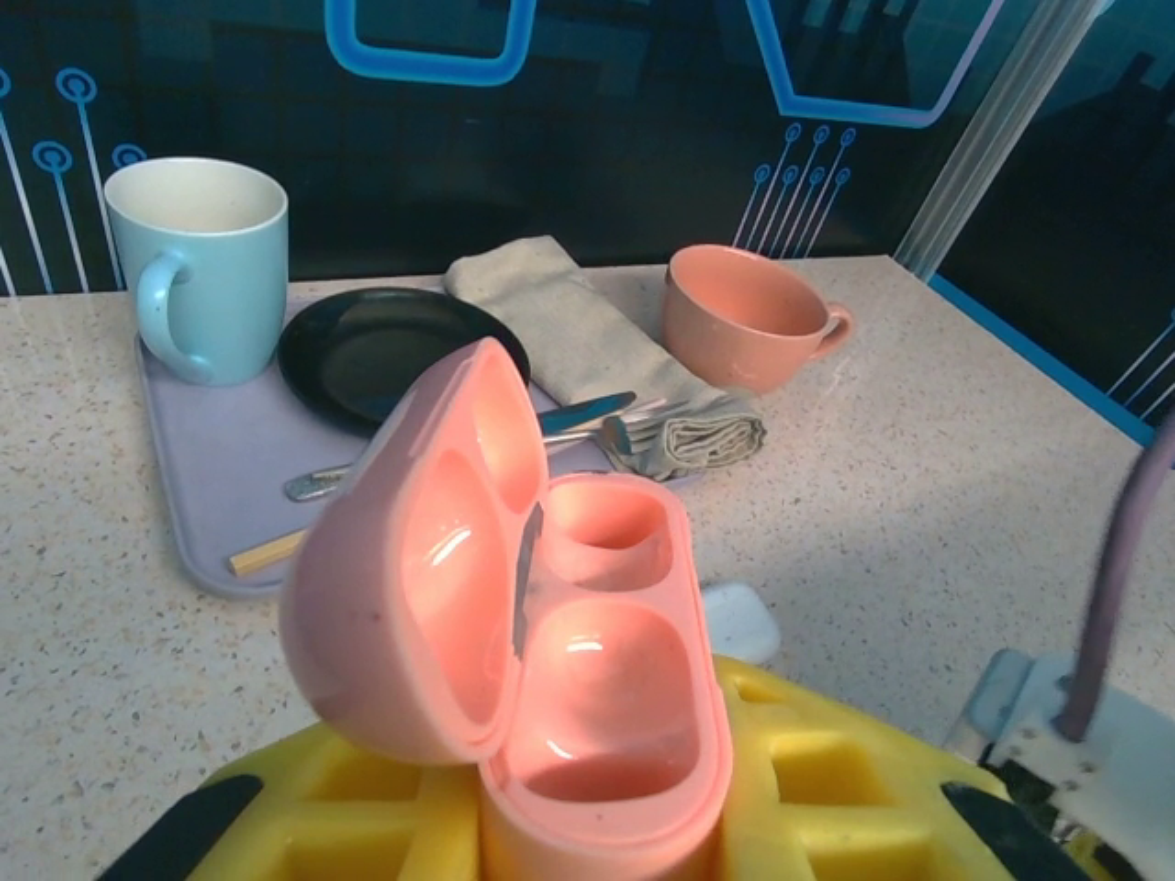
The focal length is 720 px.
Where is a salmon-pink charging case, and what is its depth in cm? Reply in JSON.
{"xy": [491, 613], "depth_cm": 7.0}
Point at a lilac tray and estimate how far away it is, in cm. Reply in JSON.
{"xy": [230, 445], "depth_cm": 37.8}
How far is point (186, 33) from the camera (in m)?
0.386
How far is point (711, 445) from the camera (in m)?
0.423
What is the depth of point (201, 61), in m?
0.397
